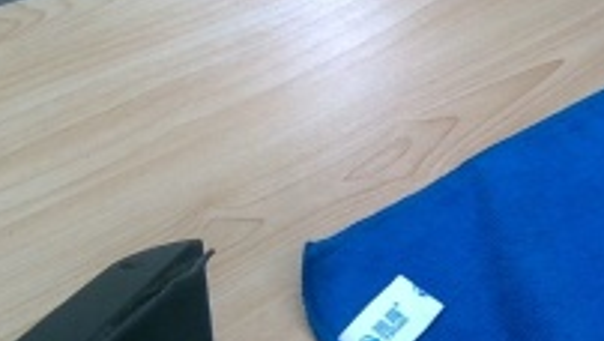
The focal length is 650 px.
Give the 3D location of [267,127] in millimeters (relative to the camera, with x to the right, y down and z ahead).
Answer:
(-13, -18, 289)

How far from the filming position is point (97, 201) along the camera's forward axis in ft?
0.873

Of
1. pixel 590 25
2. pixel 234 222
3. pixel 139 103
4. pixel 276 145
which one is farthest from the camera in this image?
pixel 590 25

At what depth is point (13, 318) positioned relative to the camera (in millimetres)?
234

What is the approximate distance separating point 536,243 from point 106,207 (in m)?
0.165

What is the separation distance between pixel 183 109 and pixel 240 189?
0.178 ft

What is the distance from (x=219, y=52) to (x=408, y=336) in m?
0.173

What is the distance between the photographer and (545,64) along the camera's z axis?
1.022 ft

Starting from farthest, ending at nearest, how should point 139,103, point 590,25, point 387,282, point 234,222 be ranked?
point 590,25 > point 139,103 > point 234,222 > point 387,282

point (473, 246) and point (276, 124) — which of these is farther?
point (276, 124)

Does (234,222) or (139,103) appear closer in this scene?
(234,222)

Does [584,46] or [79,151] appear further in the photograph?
[584,46]

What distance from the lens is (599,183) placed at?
0.838 feet

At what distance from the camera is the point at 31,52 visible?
329mm

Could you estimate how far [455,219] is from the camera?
24.7 centimetres

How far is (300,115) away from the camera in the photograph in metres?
0.293

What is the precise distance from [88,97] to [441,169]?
0.156 meters

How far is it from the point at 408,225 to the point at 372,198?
0.066ft

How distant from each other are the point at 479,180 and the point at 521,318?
0.213ft

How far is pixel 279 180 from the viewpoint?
0.268 meters

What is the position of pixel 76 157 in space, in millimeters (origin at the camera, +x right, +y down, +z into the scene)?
(-88, -4, 283)

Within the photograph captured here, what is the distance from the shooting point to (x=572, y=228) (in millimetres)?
240

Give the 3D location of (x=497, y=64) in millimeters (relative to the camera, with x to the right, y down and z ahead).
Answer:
(96, -52, 313)
